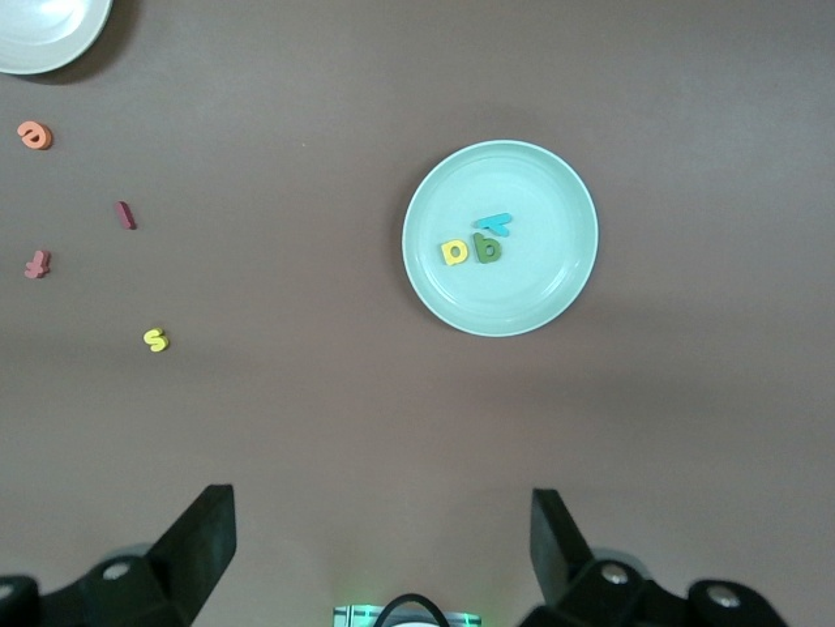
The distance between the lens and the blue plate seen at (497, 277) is 544 millimetres.
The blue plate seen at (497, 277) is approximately 196 millimetres in width.
